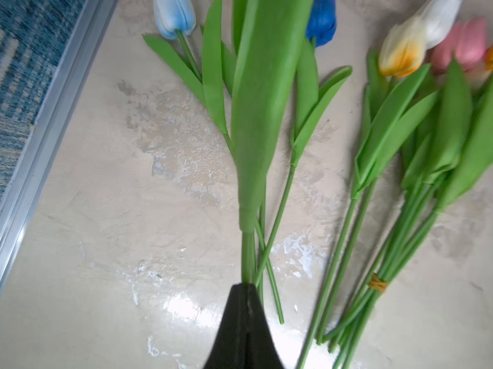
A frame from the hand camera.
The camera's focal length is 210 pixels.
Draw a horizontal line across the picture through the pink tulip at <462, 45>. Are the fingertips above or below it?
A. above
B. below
B.
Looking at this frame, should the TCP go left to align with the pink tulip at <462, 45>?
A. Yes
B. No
B.
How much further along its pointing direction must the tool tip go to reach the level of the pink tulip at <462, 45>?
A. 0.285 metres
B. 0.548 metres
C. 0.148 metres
C.
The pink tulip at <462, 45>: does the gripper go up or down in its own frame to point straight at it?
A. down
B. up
B.
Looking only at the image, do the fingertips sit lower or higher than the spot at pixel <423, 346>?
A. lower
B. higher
B.
